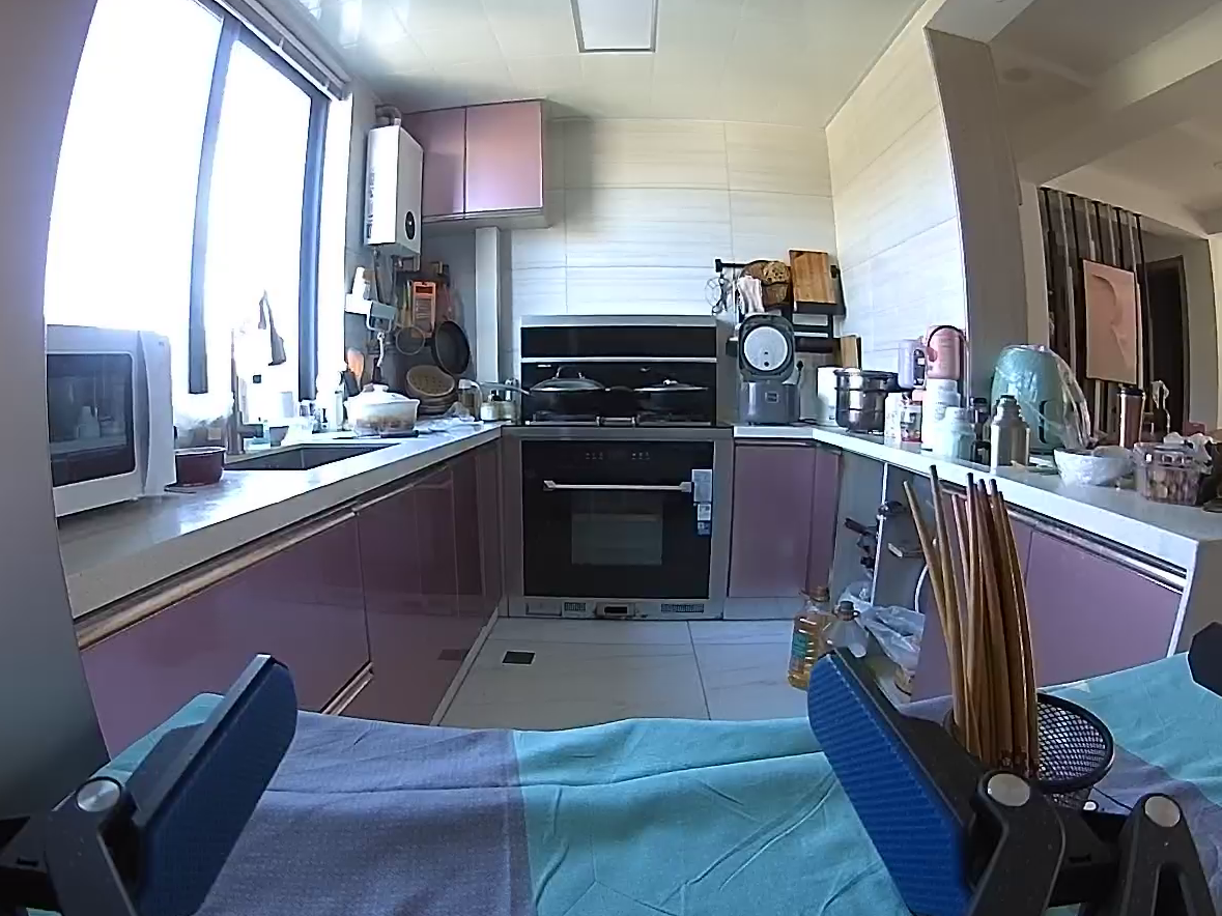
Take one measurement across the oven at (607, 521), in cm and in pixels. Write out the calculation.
Real span ~ 85.2 cm
Endpoints: (510, 521), (727, 522)
Apparent span = sqrt((727 - 510)**2 + (522 - 521)**2) = 217 px
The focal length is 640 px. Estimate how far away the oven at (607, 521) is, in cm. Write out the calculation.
Distance from the camera = focal length * real span / apparent span = 640 * 85.2 / 217 = 251.3 cm
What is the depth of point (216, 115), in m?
1.489
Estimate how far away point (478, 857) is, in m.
0.286
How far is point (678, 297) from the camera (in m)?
2.854
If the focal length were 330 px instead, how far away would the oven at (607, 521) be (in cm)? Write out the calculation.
Distance from the camera = focal length * real span / apparent span = 330 * 85.2 / 217 = 129.6 cm
